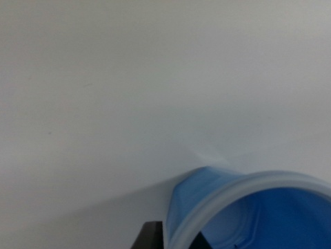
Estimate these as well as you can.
Prompt: What's the length of the vector from the cup at (265, 214) to the point at (170, 31)?
Response: about 10.2 centimetres

Prompt: Tell me the distance between the camera and the point at (192, 143).
Response: about 14.7 centimetres

Prompt: The point at (178, 34) and the point at (257, 227): distance?
Response: about 10.3 centimetres

Prompt: distance camera the cup at (265, 214)
Response: about 15.7 centimetres

Prompt: Depth to the point at (169, 91), please.
Response: about 14.4 centimetres

Prompt: Distance of the point at (163, 134) from the lens?
Response: about 14.6 centimetres

